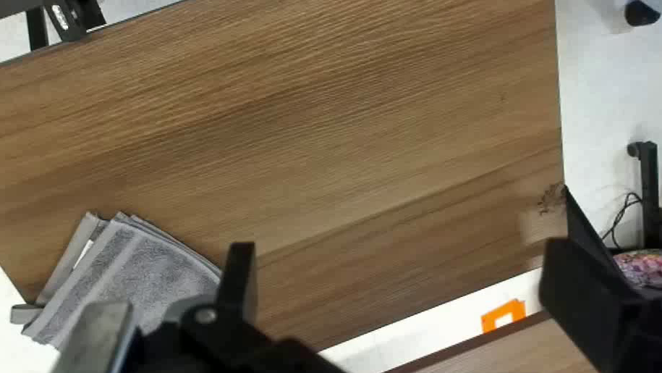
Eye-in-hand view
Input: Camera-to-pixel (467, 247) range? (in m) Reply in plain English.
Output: The depth at pixel (467, 247) is 0.65m.
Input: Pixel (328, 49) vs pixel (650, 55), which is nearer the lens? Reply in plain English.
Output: Of pixel (328, 49) and pixel (650, 55), nearest the camera position is pixel (328, 49).
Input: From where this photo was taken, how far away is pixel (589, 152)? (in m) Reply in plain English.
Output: The distance between the lens and pixel (589, 152) is 1.56m.
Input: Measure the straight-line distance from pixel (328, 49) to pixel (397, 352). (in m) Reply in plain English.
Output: Pixel (397, 352) lies at a distance from pixel (328, 49) of about 1.30m.
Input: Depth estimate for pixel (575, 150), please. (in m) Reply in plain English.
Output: From the lens, pixel (575, 150) is about 1.55m away.
